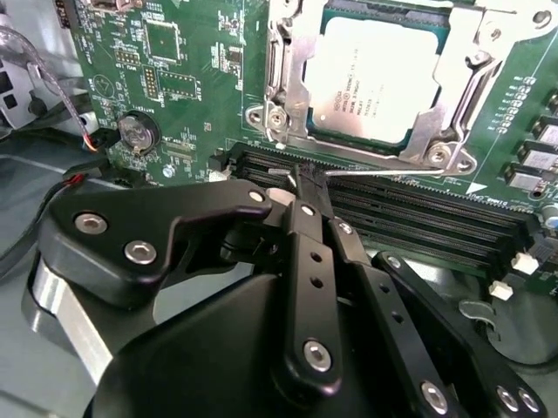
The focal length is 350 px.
Please tell me the depth of the spot at (x=150, y=186) as seen from the camera. No need to be exact. Spell it out.
Twenty-two centimetres

Quick sanity check: the spot at (x=192, y=135) more than 33 centimetres out from the camera?
No

Compute the depth of the spot at (x=288, y=57) in camera coordinates. No need to be exact. Spell it out.
Thirteen centimetres

